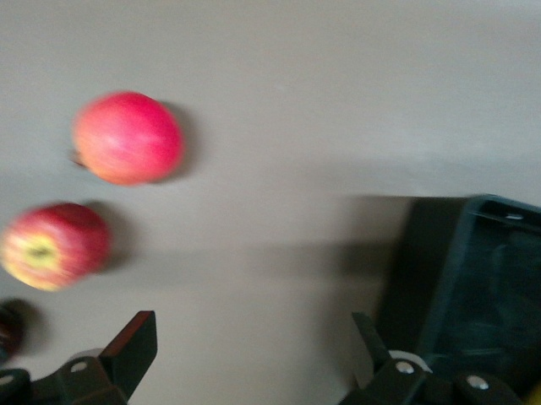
### Which side of the photo, bottom or top, should a crop start from so that the plain red round fruit near [128, 137] disappears before the apple?
[A] top
[B] bottom
A

### If the robot turned its wrist camera as little as possible so that the apple just slipped out of view, would it turn right or left?
[A] right
[B] left
A

